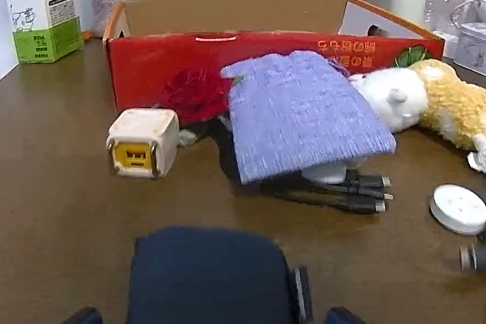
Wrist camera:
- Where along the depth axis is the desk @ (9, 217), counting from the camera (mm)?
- 238 millimeters
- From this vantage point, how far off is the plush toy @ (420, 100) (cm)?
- 29.8 centimeters
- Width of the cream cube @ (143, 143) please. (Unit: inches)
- 1.9 inches
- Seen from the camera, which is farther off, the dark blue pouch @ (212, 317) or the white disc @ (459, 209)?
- the white disc
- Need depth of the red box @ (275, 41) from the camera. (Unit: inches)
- 12.5 inches
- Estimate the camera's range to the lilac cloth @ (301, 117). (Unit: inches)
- 9.8 inches
